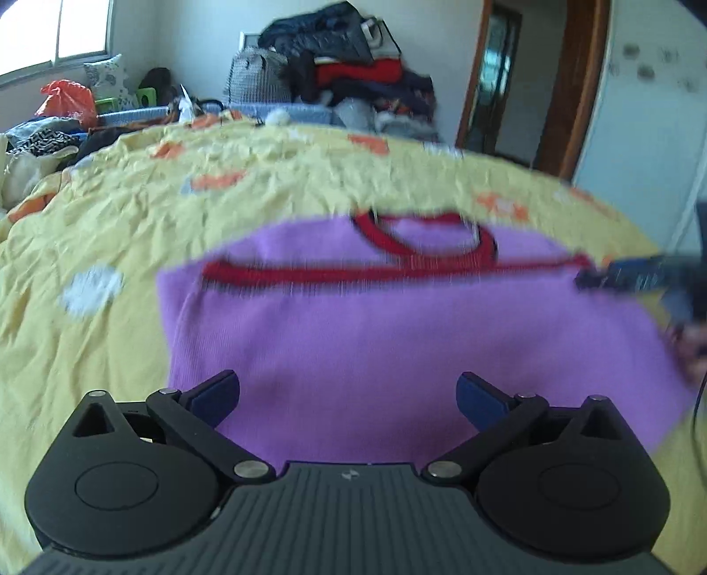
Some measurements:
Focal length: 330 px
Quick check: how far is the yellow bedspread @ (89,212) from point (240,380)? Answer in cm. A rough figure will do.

33cm

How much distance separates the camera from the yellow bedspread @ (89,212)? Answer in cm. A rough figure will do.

31cm

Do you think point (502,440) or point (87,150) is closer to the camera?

point (502,440)

